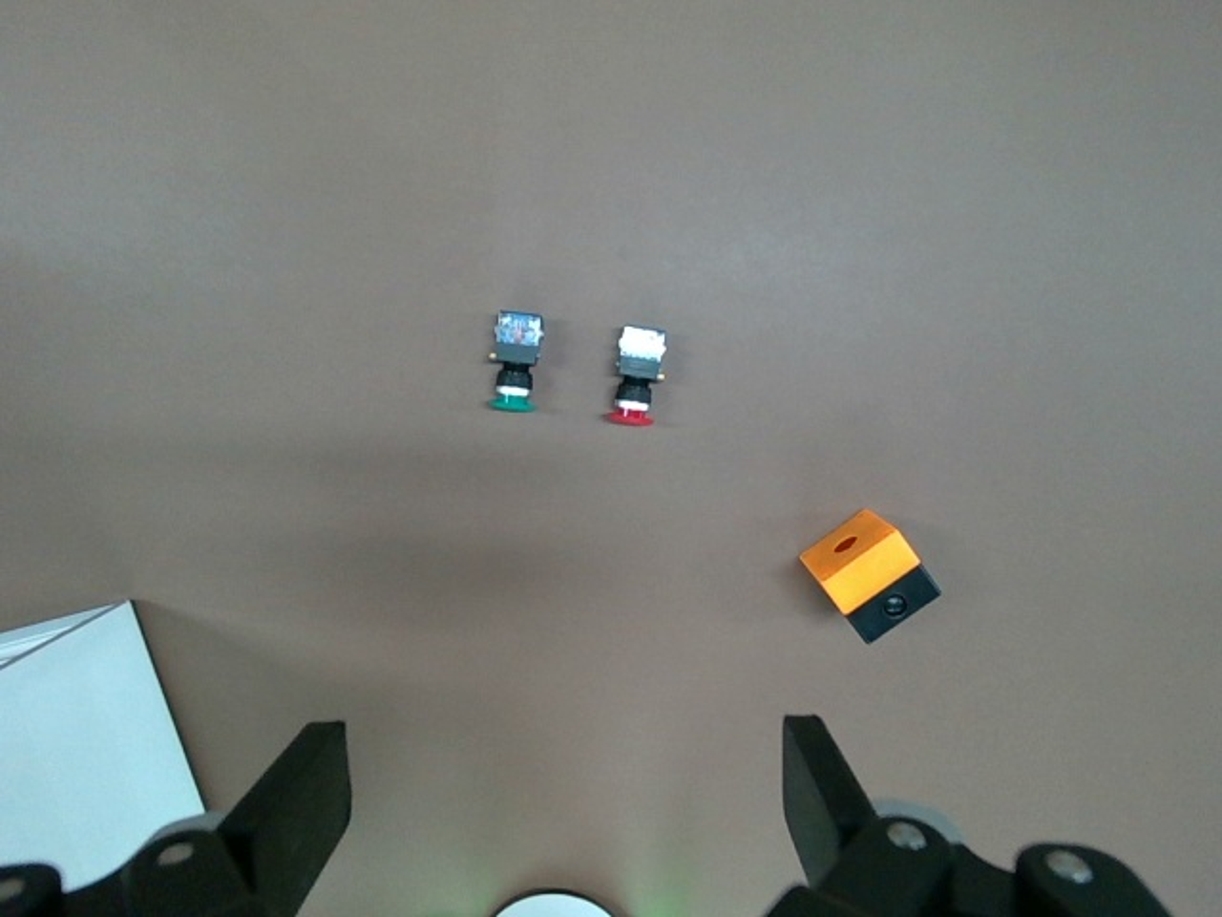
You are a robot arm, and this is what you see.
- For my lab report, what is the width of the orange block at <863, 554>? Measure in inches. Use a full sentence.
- The width of the orange block at <863, 554> is 2.7 inches.
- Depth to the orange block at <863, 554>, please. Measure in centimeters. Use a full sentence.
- Looking through the camera, the orange block at <863, 554> is about 56.5 centimeters away.
